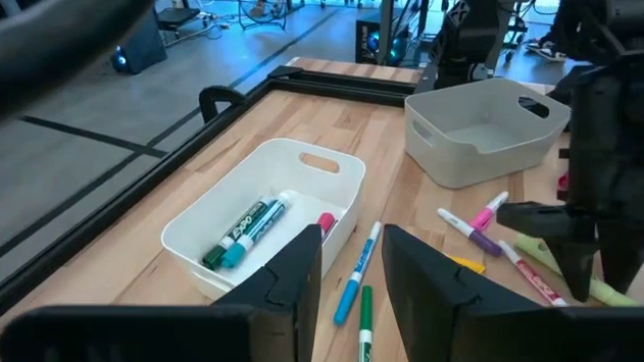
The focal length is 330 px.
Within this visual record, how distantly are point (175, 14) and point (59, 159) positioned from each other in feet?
8.920

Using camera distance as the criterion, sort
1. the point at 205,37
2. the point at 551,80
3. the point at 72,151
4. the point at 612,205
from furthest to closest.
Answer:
the point at 205,37
the point at 551,80
the point at 72,151
the point at 612,205

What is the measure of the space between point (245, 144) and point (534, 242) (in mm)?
444

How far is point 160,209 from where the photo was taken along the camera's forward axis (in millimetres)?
454

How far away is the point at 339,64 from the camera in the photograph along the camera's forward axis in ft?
2.658

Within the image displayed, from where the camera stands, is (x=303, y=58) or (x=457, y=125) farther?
(x=303, y=58)

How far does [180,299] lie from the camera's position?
1.138ft

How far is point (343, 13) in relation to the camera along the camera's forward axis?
4.591 m

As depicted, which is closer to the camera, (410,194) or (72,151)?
(410,194)

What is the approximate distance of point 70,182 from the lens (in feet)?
6.494

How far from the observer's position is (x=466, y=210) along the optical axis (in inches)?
16.63

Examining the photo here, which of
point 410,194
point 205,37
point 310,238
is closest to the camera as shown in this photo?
point 310,238

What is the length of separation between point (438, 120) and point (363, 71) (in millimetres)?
295

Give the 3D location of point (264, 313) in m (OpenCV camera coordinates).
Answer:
(-0.007, 0.016, 0.040)

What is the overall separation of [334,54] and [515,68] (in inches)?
65.49

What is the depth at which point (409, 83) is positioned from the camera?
2.234 feet

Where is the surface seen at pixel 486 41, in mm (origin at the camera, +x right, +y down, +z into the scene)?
(265, -225, 529)

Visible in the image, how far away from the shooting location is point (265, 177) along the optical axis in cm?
43.2

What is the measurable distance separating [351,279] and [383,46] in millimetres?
2008

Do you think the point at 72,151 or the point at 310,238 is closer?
the point at 310,238

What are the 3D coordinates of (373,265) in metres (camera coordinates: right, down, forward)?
(0.057, 0.094, 0.367)

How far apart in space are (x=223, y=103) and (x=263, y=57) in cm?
296.9

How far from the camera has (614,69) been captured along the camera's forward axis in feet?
0.803
